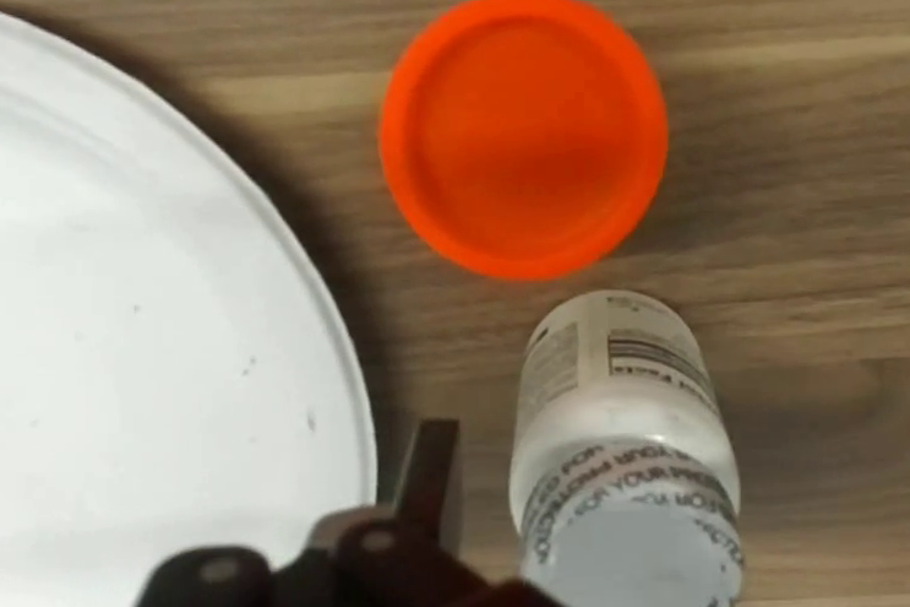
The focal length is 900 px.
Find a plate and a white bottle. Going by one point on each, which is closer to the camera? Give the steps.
Plate: pixel (54, 394), depth ~ 24.6 cm
White bottle: pixel (626, 494), depth ~ 15.4 cm
Depths: 15.4 < 24.6
Answer: white bottle
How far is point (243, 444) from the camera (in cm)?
24.8
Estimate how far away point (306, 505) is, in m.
0.250
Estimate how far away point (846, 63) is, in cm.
20.4
